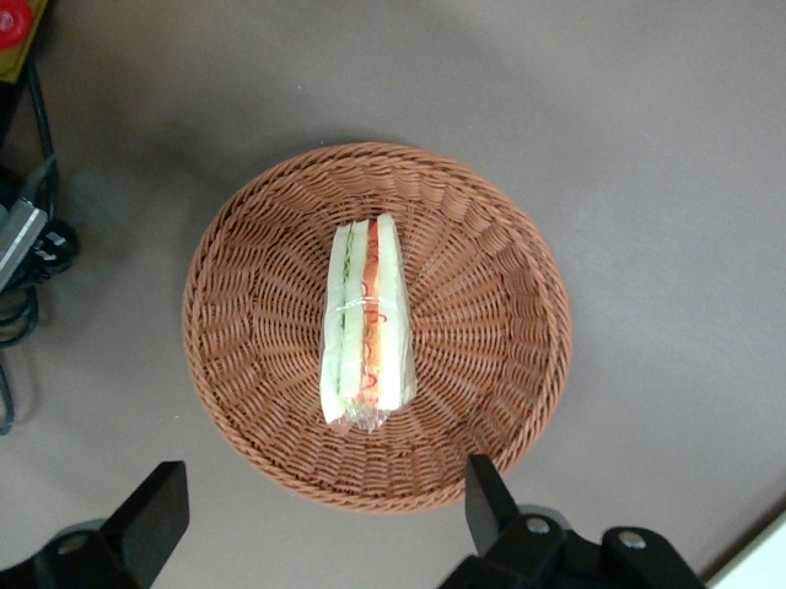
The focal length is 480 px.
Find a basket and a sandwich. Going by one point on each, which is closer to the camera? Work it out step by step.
Basket: pixel (491, 308), depth ≈ 38.4 cm
Sandwich: pixel (367, 323), depth ≈ 30.9 cm
Depths: 30.9 < 38.4
Closer: sandwich
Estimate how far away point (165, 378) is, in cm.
44.0
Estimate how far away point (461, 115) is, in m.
0.360
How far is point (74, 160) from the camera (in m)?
0.393
